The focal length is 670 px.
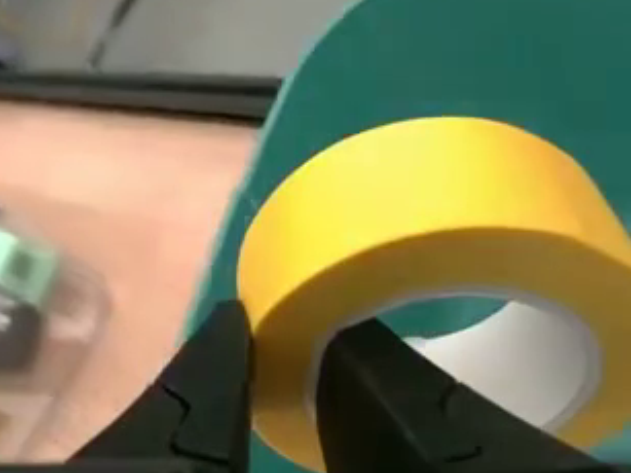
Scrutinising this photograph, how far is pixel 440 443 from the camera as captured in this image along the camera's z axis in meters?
0.07

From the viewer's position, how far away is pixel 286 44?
1656 millimetres

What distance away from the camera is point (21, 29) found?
2338mm

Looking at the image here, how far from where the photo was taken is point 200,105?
0.37 metres

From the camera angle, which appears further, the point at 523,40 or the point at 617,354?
the point at 523,40

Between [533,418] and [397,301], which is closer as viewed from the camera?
[397,301]

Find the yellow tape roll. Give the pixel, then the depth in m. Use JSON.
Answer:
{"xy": [457, 258], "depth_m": 0.087}

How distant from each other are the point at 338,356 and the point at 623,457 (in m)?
0.17

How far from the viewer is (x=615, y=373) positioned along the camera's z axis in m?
0.11

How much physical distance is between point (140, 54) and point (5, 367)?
1721 millimetres

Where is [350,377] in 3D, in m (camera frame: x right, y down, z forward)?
(0.004, 0.017, 0.082)

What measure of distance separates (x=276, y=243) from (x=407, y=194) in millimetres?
20

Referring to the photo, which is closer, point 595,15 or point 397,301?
point 397,301

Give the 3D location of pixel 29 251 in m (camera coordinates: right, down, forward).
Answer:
(-0.160, 0.009, 0.354)

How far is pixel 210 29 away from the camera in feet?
5.97

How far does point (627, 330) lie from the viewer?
101mm

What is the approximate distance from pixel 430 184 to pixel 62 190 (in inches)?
14.33

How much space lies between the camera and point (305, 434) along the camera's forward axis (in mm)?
106
